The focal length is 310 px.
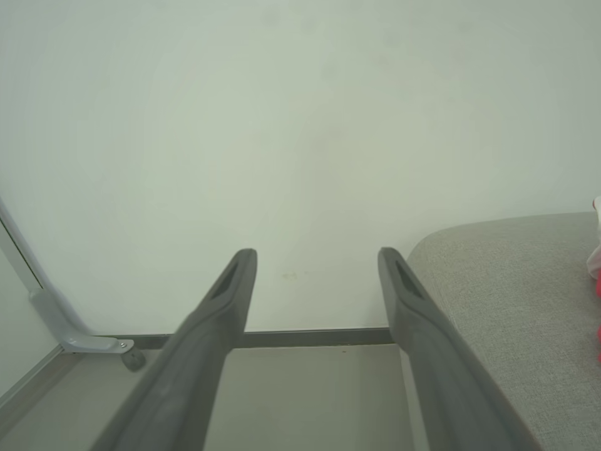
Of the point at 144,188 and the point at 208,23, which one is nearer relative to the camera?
the point at 208,23

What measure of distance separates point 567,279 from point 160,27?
26.06 inches

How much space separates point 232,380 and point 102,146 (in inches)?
21.98

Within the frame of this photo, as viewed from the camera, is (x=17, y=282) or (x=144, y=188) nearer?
(x=144, y=188)

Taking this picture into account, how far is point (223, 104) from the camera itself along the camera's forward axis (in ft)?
1.796

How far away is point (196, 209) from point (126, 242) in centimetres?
20.6

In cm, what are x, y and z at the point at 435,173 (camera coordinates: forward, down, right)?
(51.7, -9.0, 23.2)

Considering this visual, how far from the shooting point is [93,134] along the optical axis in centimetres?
62.2

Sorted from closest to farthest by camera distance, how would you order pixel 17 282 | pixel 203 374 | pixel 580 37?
pixel 203 374, pixel 580 37, pixel 17 282

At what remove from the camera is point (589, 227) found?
1.227ft

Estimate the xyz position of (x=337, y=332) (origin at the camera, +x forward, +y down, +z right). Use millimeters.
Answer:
(711, 255, 88)

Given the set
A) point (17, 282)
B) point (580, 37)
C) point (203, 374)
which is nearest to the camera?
point (203, 374)

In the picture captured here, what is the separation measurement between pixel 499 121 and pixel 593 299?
1.027ft

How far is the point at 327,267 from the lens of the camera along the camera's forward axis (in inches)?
25.23

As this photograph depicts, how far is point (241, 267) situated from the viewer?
100 millimetres

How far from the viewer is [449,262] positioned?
39.4 centimetres

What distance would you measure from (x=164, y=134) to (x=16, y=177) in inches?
15.19

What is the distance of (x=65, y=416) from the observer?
69.3 cm

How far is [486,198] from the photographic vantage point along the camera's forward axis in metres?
0.513

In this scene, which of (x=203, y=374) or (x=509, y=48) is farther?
(x=509, y=48)

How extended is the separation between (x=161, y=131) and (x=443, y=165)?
1.653 ft

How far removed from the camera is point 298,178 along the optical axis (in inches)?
22.55

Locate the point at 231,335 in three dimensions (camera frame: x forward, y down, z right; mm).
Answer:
(88, 31, -20)
